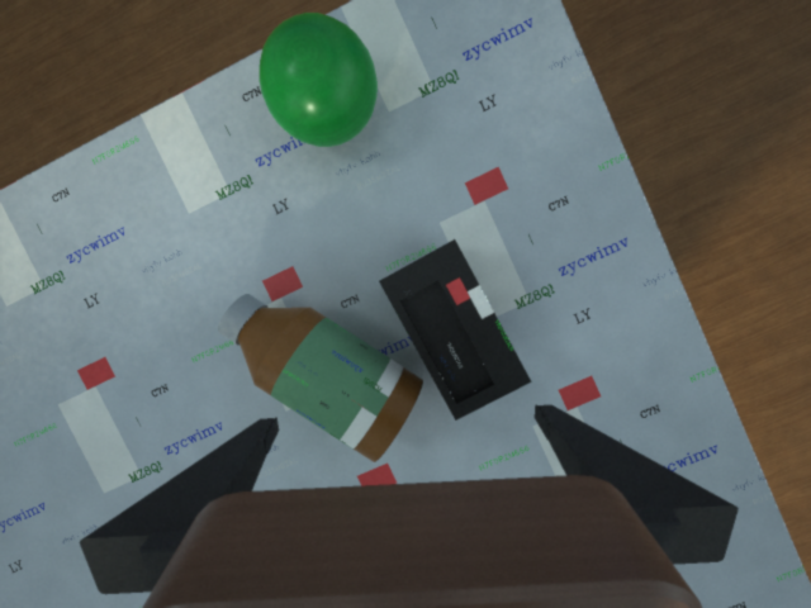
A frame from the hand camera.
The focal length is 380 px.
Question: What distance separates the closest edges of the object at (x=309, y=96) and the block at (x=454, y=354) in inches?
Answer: 3.3

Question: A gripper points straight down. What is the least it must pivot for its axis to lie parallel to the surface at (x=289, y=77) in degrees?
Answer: 66

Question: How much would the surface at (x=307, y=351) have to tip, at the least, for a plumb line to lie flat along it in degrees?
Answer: 62

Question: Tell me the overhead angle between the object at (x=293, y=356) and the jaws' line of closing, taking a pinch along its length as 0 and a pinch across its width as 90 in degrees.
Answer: 35

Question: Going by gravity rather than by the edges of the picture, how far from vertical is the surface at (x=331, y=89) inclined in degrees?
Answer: 53

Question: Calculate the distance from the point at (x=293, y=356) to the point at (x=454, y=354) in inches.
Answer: 3.5

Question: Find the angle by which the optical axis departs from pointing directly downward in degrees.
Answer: 5

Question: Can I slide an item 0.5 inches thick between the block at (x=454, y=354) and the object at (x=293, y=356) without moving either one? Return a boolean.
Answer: False

